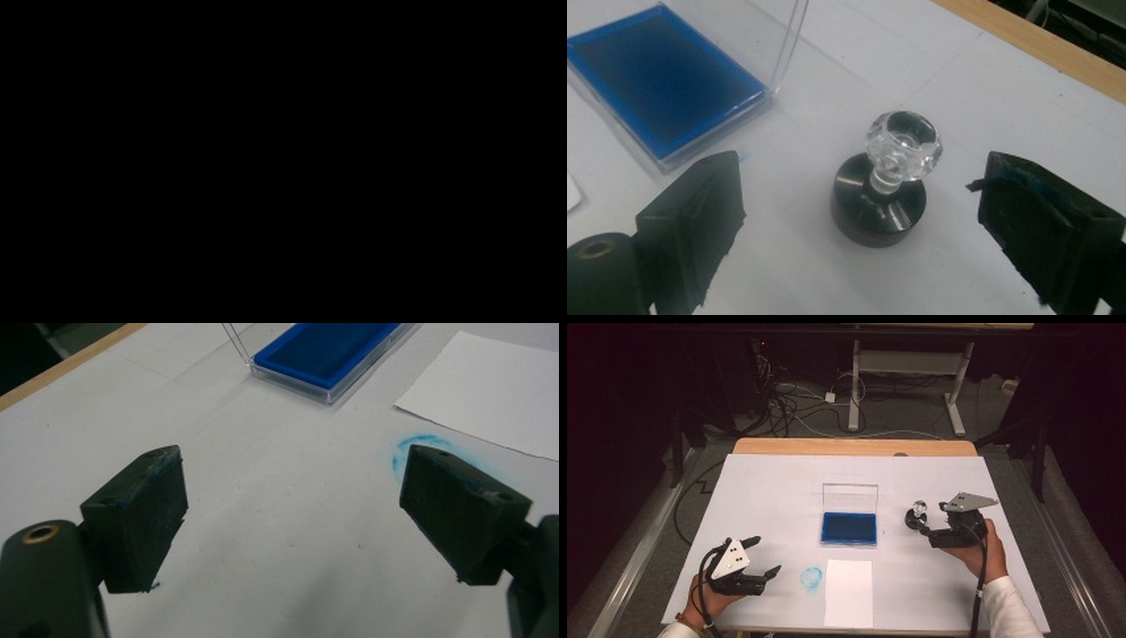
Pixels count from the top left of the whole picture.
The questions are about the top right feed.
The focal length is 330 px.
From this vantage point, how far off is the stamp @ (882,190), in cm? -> The depth is 17.5 centimetres.
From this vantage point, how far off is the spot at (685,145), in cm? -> The depth is 19.4 centimetres.
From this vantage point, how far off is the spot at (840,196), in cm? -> The depth is 18.4 centimetres.
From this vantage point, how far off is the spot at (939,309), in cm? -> The depth is 17.7 centimetres.
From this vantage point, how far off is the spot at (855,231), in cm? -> The depth is 18.2 centimetres.
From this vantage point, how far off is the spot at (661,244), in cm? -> The depth is 6.3 centimetres.
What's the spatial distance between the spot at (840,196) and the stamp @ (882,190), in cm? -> They're about 2.5 centimetres apart.
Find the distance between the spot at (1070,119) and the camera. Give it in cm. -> Roughly 28.0 centimetres from the viewpoint.
